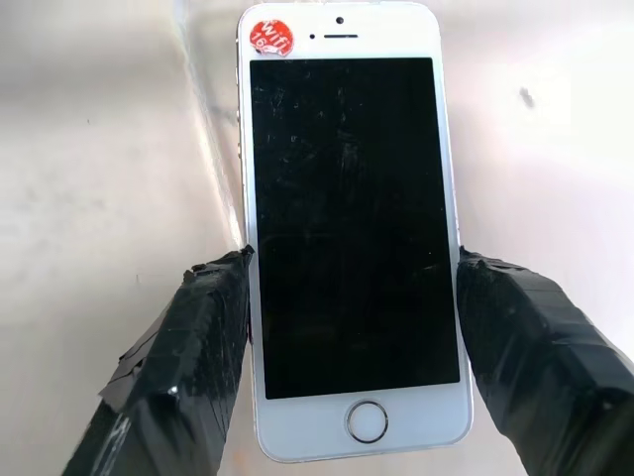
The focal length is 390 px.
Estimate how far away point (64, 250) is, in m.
0.121
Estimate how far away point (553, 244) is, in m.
0.137
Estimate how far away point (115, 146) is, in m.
0.129
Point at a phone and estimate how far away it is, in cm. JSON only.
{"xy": [349, 228], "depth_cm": 9.8}
